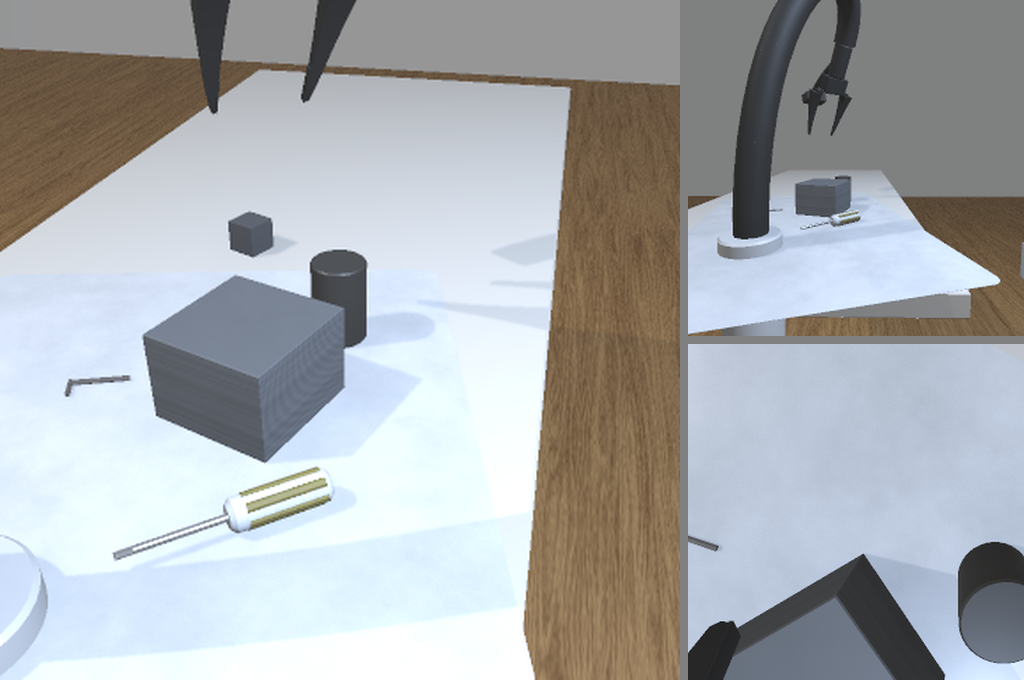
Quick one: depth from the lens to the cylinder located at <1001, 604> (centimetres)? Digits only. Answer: 19.8
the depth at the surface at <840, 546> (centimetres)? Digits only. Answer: 27.7
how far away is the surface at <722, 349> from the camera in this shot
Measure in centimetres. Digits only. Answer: 26.7
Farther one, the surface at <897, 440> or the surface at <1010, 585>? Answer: surface at <897, 440>
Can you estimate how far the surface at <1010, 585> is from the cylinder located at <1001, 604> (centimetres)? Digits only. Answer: 1.0
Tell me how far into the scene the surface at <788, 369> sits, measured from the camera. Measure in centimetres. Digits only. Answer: 26.2
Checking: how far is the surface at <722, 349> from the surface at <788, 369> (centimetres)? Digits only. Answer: 3.5
